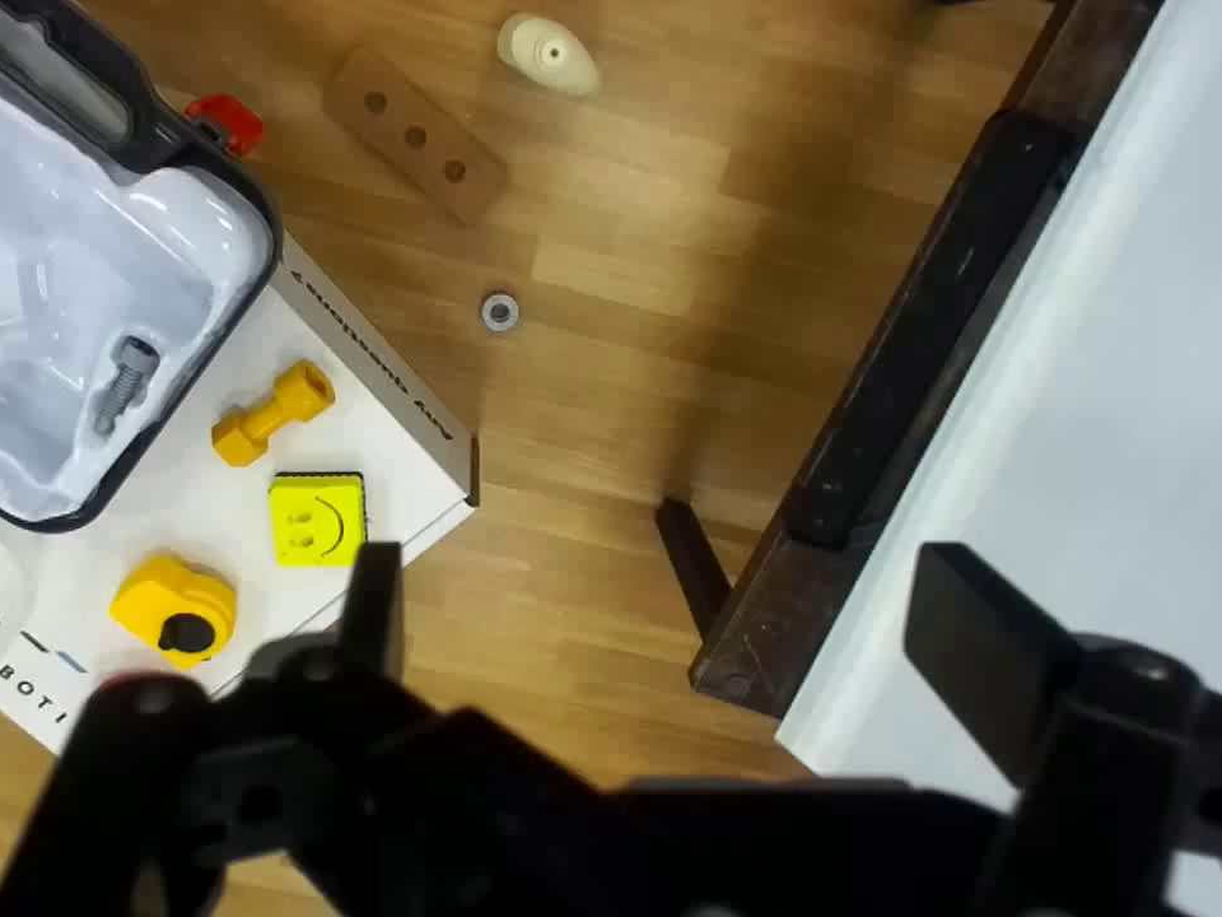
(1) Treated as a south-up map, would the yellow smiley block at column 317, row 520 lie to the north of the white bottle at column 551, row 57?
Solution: yes
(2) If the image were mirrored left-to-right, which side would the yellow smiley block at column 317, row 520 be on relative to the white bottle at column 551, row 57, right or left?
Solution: right
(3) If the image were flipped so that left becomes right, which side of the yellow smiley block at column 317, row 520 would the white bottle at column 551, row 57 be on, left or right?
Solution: left
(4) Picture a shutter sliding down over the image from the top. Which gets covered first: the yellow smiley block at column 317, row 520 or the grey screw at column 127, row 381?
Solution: the grey screw
